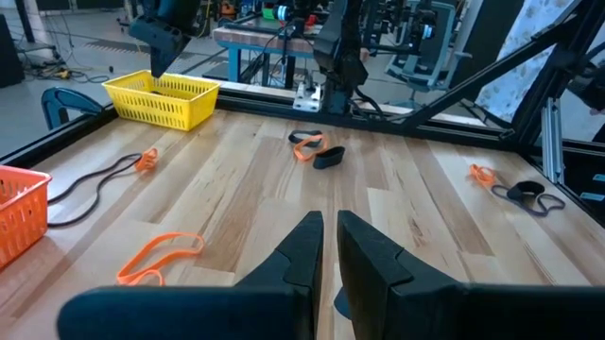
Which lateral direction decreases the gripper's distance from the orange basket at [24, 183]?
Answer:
left
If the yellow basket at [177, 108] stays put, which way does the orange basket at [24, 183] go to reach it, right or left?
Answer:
right
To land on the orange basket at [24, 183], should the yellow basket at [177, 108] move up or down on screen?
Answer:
down
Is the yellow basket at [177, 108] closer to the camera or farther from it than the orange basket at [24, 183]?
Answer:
farther
